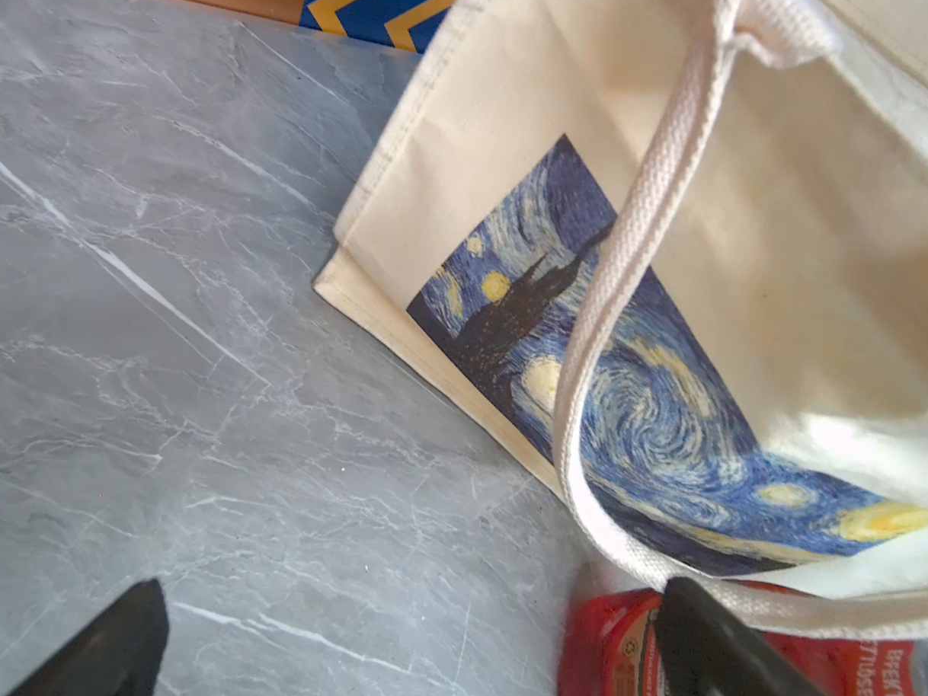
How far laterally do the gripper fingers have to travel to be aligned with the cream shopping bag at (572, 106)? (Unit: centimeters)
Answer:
Should be 5.8 cm to the right.
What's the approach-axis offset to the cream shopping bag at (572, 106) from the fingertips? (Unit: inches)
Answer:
Roughly 5.6 in.
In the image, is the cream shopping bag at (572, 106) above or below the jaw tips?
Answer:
In the image, the cream shopping bag at (572, 106) is above the jaw tips.
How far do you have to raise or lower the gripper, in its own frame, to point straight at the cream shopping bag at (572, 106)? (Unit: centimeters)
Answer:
You'd move 6.8 cm up.
